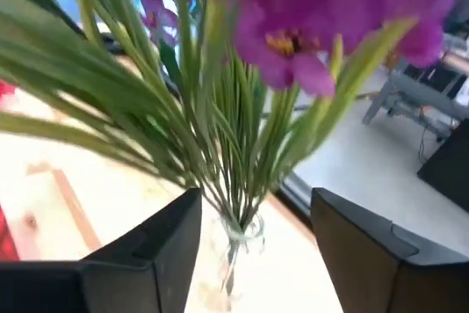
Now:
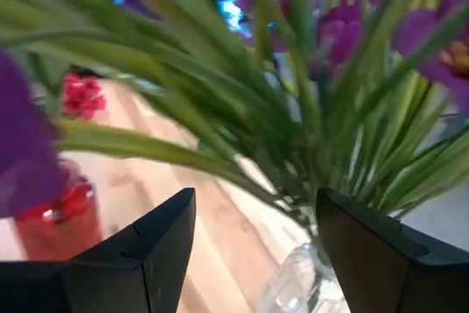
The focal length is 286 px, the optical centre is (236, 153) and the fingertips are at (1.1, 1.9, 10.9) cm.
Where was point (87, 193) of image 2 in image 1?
out of view
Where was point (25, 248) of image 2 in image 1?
out of view
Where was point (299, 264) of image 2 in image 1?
[215, 234]
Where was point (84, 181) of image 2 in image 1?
out of view
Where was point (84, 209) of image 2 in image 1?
out of view
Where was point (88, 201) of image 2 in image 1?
out of view
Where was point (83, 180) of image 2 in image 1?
out of view
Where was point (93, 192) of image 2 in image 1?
out of view
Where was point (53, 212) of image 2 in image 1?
out of view
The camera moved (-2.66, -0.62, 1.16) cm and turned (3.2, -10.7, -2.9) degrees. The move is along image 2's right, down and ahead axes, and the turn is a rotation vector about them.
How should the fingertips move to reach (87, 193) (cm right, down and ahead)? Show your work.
In image 1: out of view, so can't triangulate
Estimated depth ≈ 20.1 cm
Right of the camera = (x - centre x) * depth / focal length = (87 - 236) * 20.1 / 286 = -10.5 cm
Down from the camera = (y - centre y) * depth / focal length = (193 - 153) * 20.1 / 286 = 2.8 cm
From the fingertips = (right, down, depth) - fingertips = (-10.5, 2.8, 20.1) - (1.1, 1.9, 10.9) = (-11.6, 0.9, 9.2) cm
Between the fingers? no
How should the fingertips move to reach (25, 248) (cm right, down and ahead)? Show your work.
In image 1: out of view, so can't triangulate
Estimated depth ≈ 20.0 cm
Right of the camera ≈ -14.9 cm
Down from the camera ≈ 6.7 cm
From the fingertips = (right, down, depth) - fingertips = (-14.9, 6.7, 20.0) - (1.1, 1.9, 10.9) = (-16.0, 4.8, 9.1) cm
Between the fingers? no
